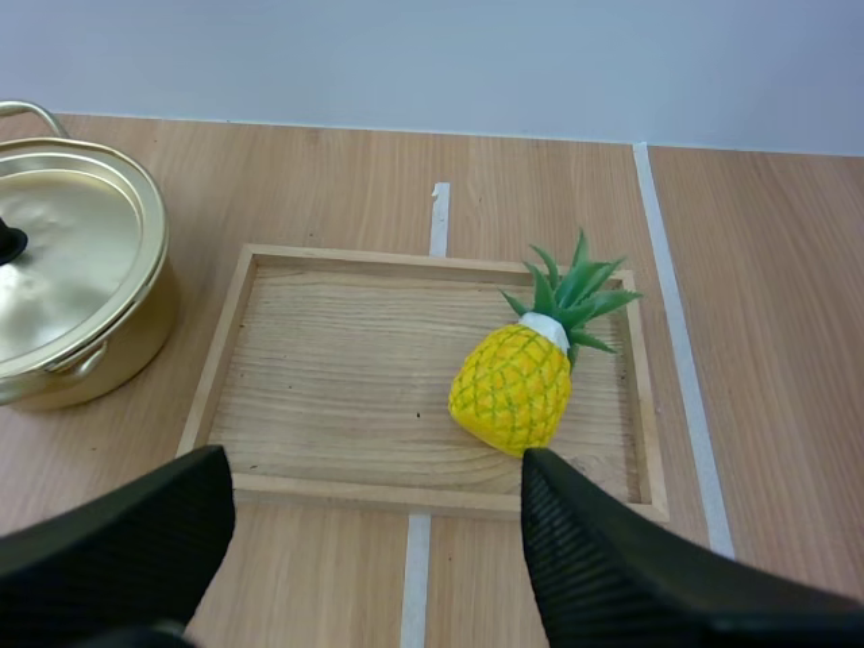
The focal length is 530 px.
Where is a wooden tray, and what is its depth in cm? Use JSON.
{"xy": [340, 347], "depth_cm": 33.0}
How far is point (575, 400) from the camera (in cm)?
31.5
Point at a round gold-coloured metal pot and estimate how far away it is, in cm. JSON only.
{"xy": [88, 290], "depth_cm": 27.4}
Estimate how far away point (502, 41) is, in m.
0.37
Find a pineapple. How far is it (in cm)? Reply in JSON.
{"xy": [510, 385], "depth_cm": 25.7}
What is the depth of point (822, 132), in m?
0.42
